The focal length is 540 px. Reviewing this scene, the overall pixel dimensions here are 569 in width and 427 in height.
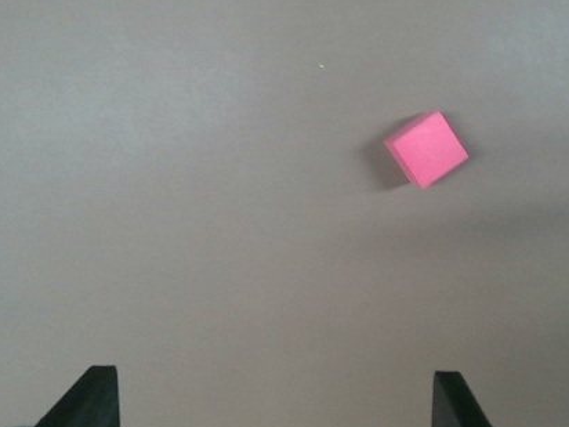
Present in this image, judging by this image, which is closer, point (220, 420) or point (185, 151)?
point (185, 151)

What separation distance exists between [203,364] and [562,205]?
473 mm

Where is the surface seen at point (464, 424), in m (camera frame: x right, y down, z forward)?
(0.041, 0.048, 0.120)

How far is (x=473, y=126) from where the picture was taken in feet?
1.991

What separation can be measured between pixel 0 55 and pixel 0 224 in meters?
0.194

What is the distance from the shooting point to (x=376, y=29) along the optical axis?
593 millimetres

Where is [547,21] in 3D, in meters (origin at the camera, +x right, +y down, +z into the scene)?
(0.299, -0.218, 0.585)

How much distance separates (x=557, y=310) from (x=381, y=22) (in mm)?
404

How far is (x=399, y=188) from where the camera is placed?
24.46 inches

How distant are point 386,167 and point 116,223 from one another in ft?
1.057

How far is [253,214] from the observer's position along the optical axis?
0.632m

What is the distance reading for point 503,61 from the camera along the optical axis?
59.4 centimetres

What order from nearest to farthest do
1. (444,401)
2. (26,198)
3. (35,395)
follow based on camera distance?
1. (444,401)
2. (26,198)
3. (35,395)

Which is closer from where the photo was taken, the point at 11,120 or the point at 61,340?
the point at 11,120

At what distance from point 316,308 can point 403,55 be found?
12.32 inches

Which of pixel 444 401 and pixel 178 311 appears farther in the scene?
pixel 178 311

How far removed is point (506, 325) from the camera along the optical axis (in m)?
0.644

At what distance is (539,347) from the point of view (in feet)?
2.125

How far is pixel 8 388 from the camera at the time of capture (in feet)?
2.224

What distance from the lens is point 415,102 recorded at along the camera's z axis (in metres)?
0.605

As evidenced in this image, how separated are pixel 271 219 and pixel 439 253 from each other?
20.5 centimetres

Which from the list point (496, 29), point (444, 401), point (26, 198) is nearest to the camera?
point (444, 401)

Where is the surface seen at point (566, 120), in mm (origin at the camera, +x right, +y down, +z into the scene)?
(329, -108, 602)
